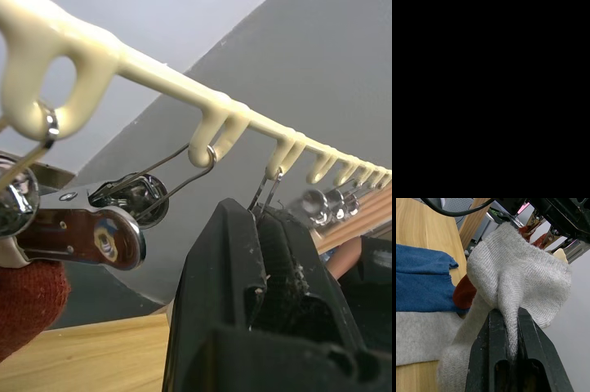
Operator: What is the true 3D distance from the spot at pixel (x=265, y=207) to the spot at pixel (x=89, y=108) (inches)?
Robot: 2.1 inches
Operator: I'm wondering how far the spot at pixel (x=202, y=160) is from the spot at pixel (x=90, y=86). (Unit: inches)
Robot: 1.3 inches
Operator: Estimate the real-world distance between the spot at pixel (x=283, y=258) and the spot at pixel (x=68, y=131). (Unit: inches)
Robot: 2.2 inches
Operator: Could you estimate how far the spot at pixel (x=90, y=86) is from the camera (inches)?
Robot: 2.7 inches
